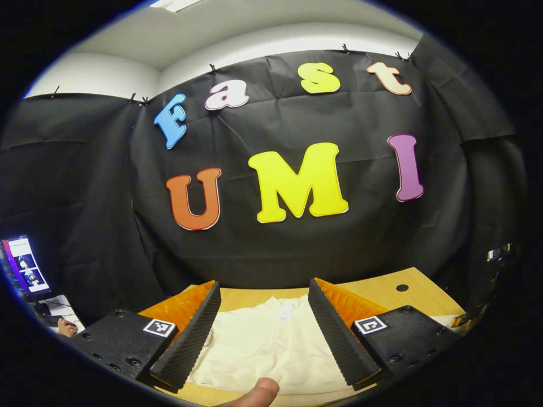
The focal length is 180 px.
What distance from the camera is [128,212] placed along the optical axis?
76.1 cm

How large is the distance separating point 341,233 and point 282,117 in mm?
552

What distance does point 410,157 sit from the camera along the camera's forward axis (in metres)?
0.513

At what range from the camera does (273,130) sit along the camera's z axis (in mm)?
651

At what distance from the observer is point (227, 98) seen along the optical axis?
700 millimetres

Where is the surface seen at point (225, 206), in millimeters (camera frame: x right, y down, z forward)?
(-184, 14, 706)

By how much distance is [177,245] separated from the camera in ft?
2.499

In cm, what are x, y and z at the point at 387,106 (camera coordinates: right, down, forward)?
(48.4, -45.9, 53.4)

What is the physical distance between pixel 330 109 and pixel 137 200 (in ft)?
3.432

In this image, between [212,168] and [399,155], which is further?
[212,168]

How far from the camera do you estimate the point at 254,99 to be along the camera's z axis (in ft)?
2.217

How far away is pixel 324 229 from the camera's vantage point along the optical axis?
617 millimetres

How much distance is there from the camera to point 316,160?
0.611 m

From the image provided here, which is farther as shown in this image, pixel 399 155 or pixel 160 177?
pixel 160 177

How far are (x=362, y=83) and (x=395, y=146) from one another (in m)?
0.370

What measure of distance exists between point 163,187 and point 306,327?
89.9 cm

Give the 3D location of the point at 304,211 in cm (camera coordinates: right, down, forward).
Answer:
(11.7, 3.0, 63.2)

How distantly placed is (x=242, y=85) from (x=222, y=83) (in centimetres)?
12.0

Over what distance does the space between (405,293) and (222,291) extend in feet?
2.459

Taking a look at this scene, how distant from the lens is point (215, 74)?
71.7 cm
